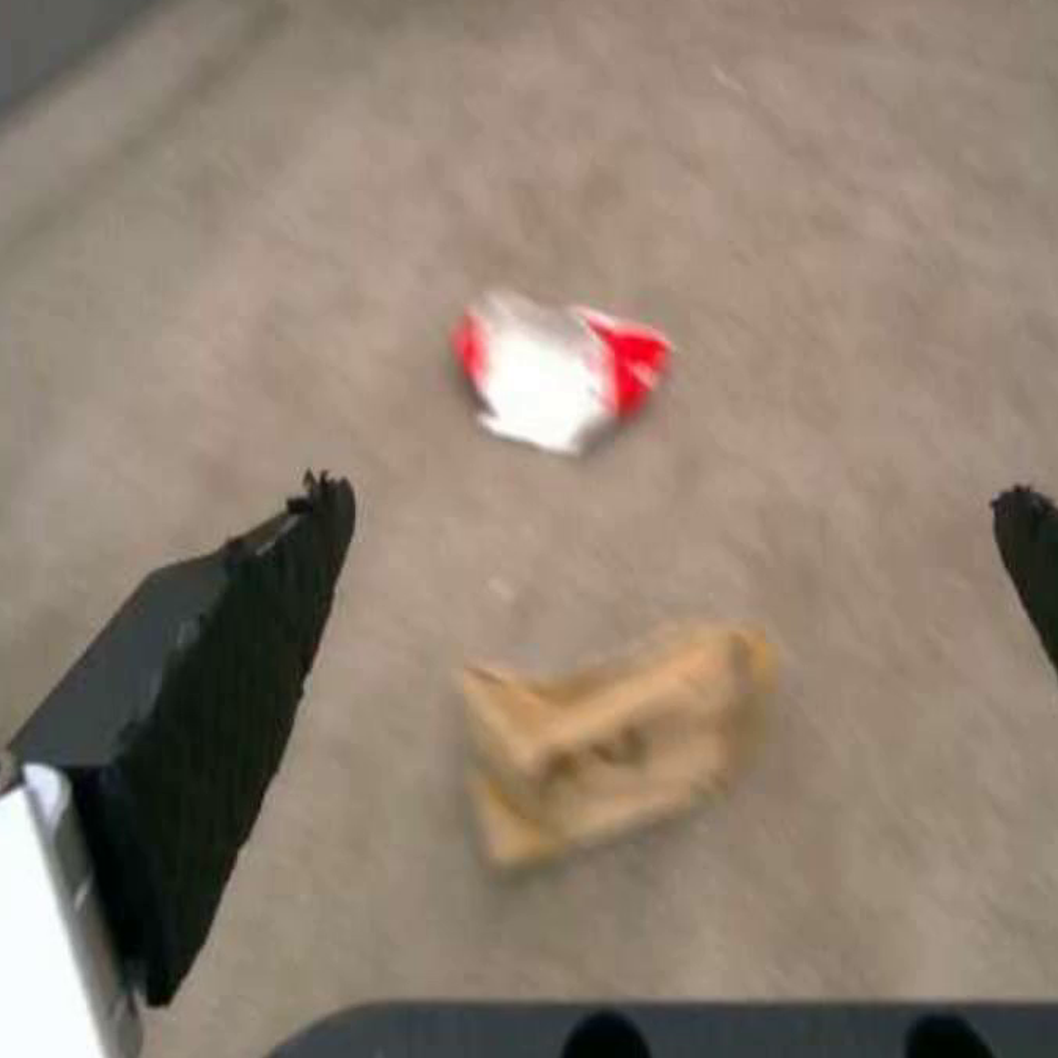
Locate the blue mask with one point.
I can't tell, because I don't see any blue mask.
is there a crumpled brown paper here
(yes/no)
yes
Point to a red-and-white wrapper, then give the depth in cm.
(558, 373), 57.3cm
